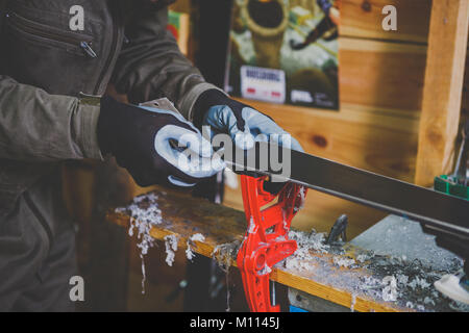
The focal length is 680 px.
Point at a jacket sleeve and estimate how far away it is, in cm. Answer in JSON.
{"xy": [156, 66], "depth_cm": 121.2}
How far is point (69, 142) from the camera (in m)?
0.961
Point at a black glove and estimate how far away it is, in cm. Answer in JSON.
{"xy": [154, 145], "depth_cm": 91.8}
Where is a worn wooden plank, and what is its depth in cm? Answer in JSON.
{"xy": [232, 233], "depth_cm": 105.9}
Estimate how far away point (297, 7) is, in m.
1.339
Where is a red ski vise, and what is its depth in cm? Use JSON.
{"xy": [266, 237], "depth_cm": 97.1}
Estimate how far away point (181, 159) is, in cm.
92.8
